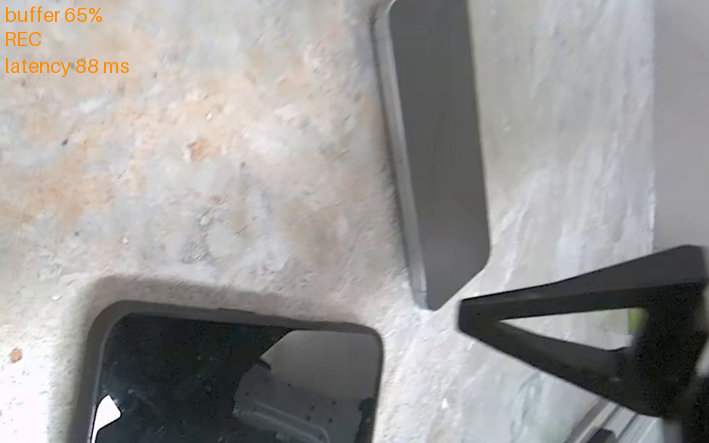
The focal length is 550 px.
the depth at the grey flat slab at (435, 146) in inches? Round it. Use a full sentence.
Relative to the camera, the grey flat slab at (435, 146) sits at a depth of 12 inches.
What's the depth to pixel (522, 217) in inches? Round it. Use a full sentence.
The estimated depth of pixel (522, 217) from the camera is 16 inches.
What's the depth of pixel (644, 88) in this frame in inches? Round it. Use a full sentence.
The estimated depth of pixel (644, 88) from the camera is 23 inches.
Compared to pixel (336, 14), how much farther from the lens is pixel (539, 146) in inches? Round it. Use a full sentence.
From the viewpoint, pixel (539, 146) is farther than pixel (336, 14) by approximately 7 inches.
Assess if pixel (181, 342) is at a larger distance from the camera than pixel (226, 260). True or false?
False
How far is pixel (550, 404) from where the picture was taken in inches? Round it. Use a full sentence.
The photo places pixel (550, 404) at a depth of 18 inches.
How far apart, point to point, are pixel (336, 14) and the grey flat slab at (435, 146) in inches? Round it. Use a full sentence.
The real-world distance between pixel (336, 14) and the grey flat slab at (435, 146) is approximately 3 inches.
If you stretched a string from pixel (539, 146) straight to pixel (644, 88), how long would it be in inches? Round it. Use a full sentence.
The direct distance between pixel (539, 146) and pixel (644, 88) works out to 9 inches.
